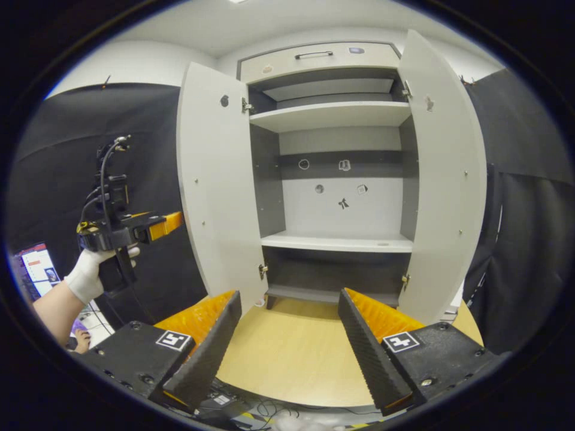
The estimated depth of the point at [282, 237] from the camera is 67.8cm.
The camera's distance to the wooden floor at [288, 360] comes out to 47.6cm.
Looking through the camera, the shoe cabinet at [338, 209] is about 81.1cm away.
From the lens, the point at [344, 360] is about 43.5cm away.
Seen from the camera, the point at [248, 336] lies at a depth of 61.3cm.
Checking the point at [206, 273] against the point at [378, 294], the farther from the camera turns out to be the point at [378, 294].
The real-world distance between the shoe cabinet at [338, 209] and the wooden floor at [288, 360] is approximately 71.0cm.
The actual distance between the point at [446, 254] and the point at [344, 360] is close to 50.5cm.
